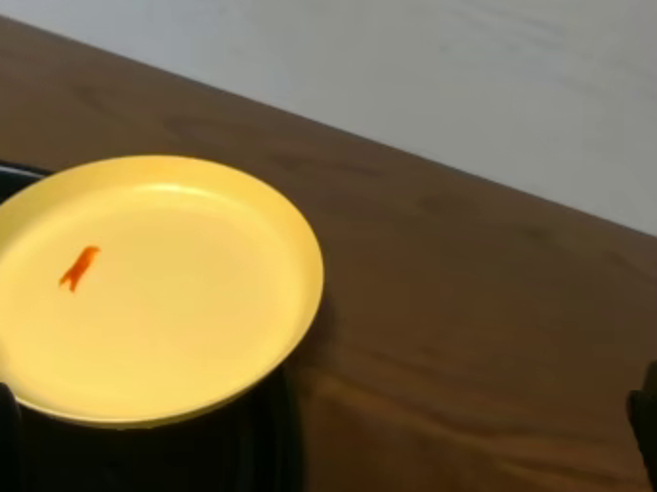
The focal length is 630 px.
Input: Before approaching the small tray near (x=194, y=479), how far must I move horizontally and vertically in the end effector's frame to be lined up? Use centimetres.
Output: 5.0 centimetres left, then 14.6 centimetres down
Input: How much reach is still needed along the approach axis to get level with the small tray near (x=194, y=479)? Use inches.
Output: about 4.6 inches
